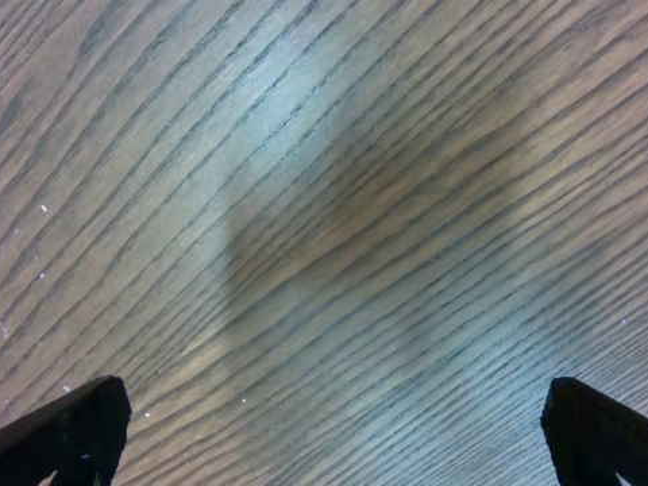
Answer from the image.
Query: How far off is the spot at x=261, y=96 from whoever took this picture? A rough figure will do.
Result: Approximately 0.17 metres.
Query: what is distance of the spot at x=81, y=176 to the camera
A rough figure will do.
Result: The depth is 0.18 metres.
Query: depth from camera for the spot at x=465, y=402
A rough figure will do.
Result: I'd say 0.19 metres.
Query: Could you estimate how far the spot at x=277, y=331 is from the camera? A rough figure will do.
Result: About 0.19 metres from the camera.
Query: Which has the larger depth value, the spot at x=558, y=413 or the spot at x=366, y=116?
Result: The spot at x=366, y=116 sits farther back.
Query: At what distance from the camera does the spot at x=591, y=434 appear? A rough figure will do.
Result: It's about 0.08 metres away.
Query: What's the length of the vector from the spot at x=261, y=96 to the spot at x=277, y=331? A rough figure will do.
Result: Straight line: 0.10 metres.
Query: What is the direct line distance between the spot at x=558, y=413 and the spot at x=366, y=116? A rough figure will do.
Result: Looks like 0.12 metres.
